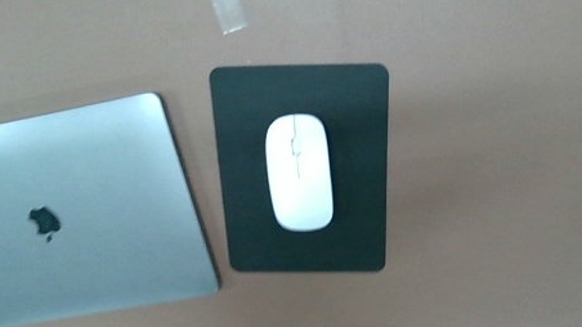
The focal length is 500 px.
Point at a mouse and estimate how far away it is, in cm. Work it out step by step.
Position in the image: (299, 173)
Edge pixels: (293, 115), (304, 230)
Apparent size = √((304 − 293)² + (230 − 115)²) = 116 px
Physical size ≈ 11.2 cm
Distance from the camera = focal length × physical size ÷ apparent size = 500 × 11.2 ÷ 116 = 48.3 cm
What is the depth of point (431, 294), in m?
0.53
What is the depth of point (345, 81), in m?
0.45
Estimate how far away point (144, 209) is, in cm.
49.7
